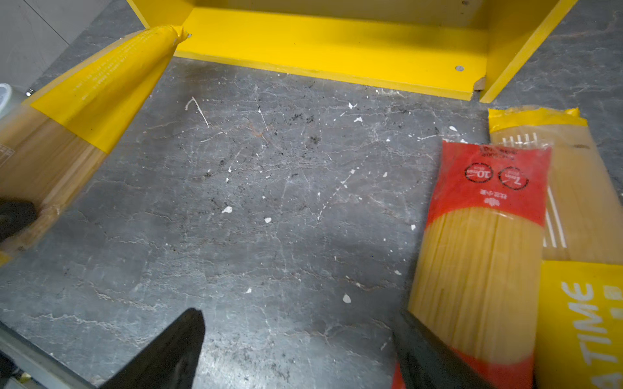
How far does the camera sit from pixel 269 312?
0.215 metres

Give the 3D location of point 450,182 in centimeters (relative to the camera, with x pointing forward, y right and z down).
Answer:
(21.4, 15.1, -1.1)

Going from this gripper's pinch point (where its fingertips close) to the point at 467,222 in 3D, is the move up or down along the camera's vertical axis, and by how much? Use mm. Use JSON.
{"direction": "up", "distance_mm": 27}

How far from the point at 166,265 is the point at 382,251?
235 mm

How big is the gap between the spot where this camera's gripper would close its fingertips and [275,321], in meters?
0.135

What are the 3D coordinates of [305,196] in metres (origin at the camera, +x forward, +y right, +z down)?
(0.254, 0.009, 0.002)

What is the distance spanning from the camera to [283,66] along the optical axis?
1.074ft

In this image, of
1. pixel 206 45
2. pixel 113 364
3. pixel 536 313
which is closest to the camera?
pixel 536 313

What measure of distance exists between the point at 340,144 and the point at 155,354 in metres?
0.253

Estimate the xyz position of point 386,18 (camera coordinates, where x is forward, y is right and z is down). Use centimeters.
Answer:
(33.3, 13.7, -25.3)

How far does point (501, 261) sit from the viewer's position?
0.570 feet

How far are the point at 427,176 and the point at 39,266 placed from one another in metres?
0.474

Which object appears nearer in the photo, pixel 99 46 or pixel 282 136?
pixel 282 136

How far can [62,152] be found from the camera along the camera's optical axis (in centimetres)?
19.0

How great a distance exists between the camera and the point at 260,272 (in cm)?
22.9

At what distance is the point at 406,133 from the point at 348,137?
0.230 ft

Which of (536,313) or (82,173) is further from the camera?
(82,173)

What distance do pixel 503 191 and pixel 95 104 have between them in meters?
0.374

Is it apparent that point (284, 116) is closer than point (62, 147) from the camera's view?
No

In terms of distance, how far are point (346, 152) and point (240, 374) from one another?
242 mm

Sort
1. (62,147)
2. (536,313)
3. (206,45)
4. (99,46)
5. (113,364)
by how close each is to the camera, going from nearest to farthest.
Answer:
(536,313) → (62,147) → (113,364) → (206,45) → (99,46)

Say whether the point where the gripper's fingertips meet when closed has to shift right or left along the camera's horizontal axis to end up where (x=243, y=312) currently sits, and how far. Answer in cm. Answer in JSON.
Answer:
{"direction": "left", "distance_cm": 5.3}

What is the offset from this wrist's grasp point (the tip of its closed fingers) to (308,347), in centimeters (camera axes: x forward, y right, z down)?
(10.6, 1.1, 8.1)

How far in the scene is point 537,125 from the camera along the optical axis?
223 mm

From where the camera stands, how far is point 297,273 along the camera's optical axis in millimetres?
225

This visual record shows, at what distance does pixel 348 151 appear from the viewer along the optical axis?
270 millimetres

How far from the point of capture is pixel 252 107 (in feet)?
1.037
